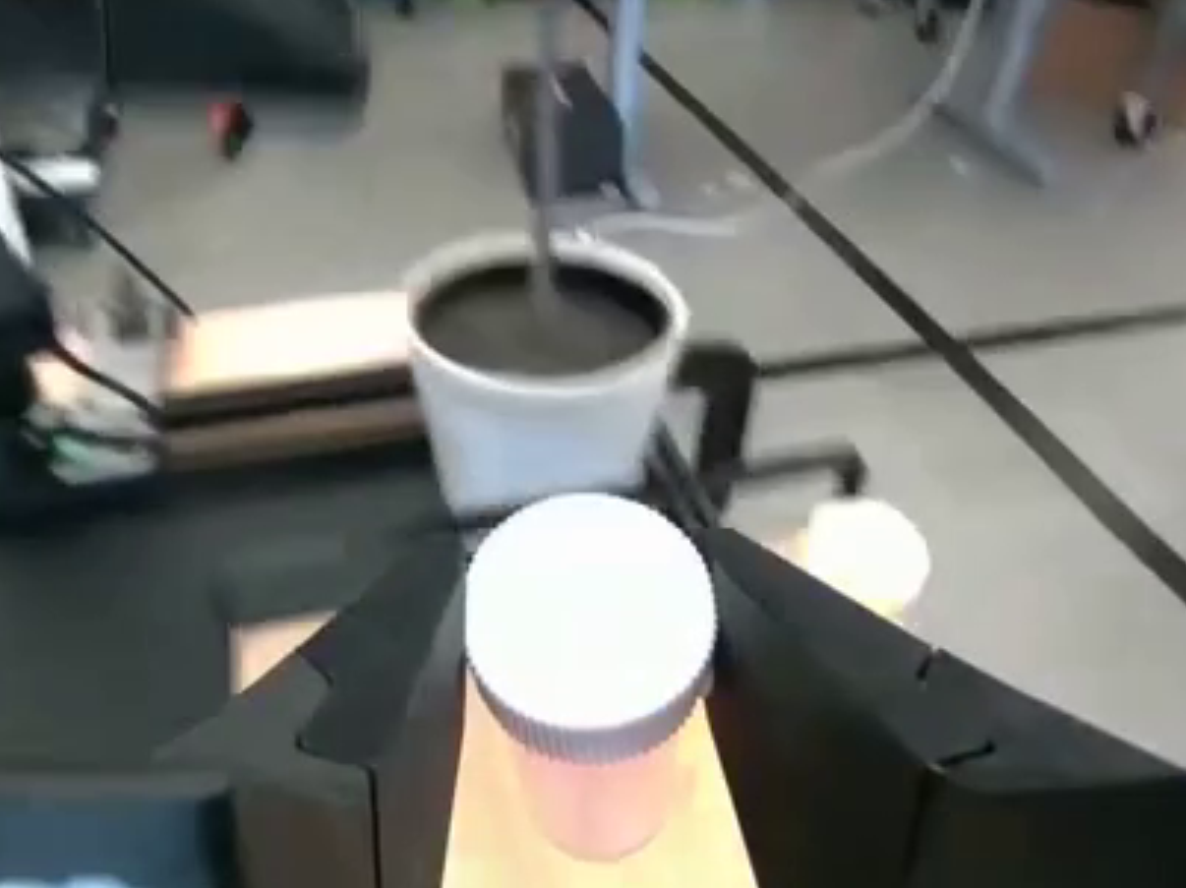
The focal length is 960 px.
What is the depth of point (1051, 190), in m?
2.675
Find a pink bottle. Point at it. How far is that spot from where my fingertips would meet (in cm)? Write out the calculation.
Where the fingertips would meet: at (575, 567), depth ≈ 10.9 cm
Pink bottle: at (585, 579), depth ≈ 9.9 cm
Forward = object depth − fingertip depth = 9.9 − 10.9 = -1.0 cm
Right of the fingertips ≈ 0.0 cm
Down from the fingertips ≈ 0.0 cm
Distance = √(forward² + right² + down²) = √((-1.0)² + 0.0² + 0.0²) = 1.0 cm
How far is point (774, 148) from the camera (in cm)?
293.4
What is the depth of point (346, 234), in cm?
252.9
